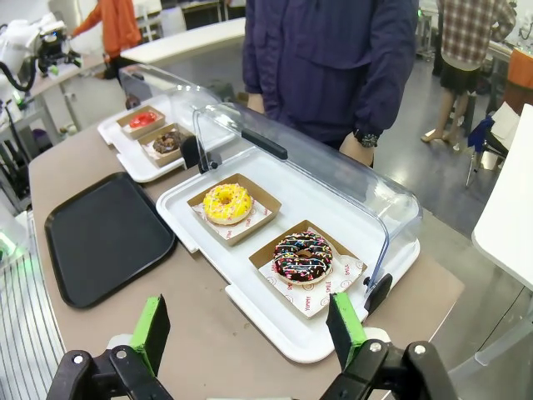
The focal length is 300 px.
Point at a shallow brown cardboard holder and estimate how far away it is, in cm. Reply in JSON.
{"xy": [260, 195], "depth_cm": 59.6}
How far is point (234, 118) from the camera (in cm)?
48.0
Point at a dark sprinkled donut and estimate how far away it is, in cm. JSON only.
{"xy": [302, 256], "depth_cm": 45.7}
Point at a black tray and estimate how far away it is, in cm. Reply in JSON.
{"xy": [108, 235], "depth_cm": 57.1}
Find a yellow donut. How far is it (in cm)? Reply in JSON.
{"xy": [228, 202], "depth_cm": 57.8}
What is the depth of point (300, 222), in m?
0.513
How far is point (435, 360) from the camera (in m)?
0.078
